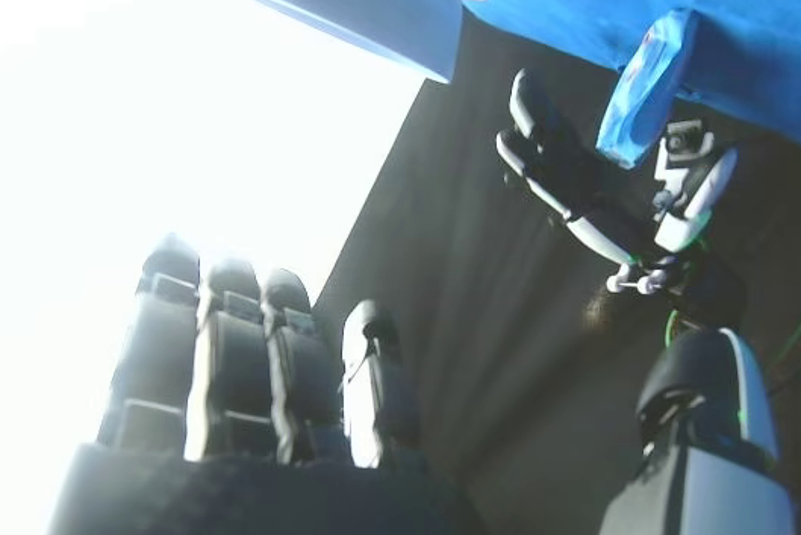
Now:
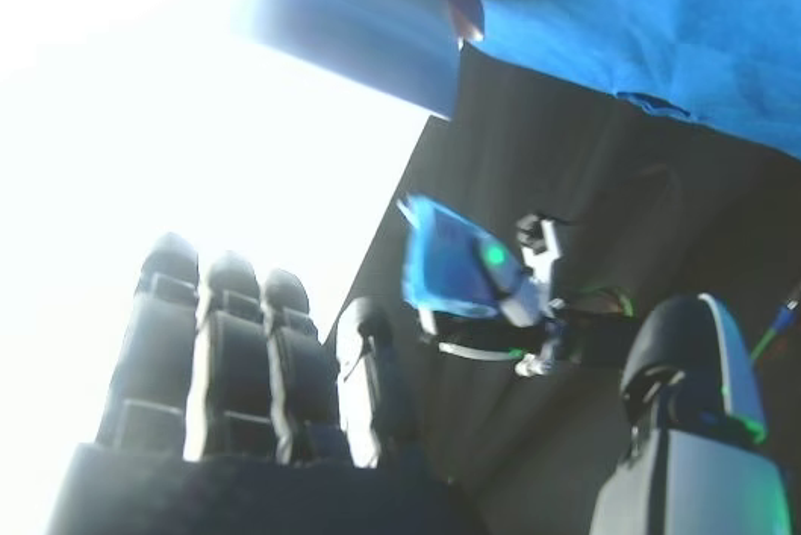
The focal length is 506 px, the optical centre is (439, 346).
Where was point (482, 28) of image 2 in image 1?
out of view
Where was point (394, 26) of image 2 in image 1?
out of view
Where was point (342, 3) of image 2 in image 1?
out of view
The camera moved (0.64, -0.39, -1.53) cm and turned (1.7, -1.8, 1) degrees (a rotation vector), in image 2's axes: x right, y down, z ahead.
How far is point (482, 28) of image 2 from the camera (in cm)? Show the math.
In image 1: out of view, so can't triangulate
Depth by eye: about 29.4 cm
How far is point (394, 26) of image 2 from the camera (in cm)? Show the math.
In image 1: out of view, so can't triangulate
Depth by eye: about 25.2 cm
